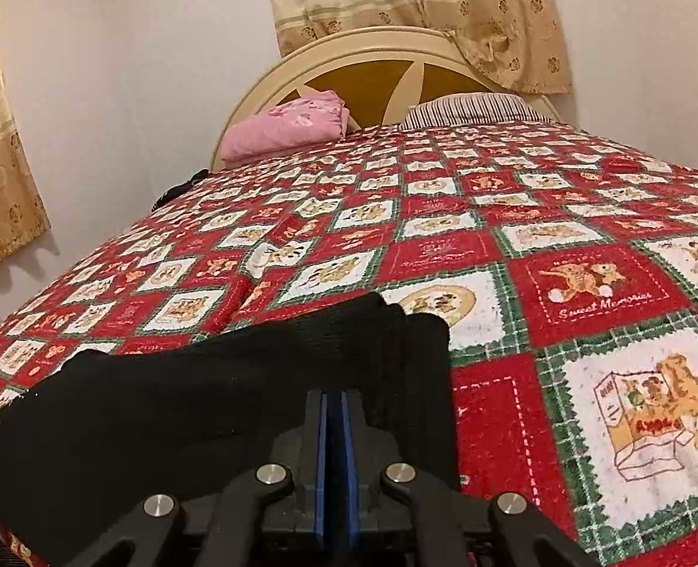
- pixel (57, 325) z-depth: 421 millimeters
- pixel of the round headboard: (384, 58)
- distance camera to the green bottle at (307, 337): not in view
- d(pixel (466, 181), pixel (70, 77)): 2210 millimeters
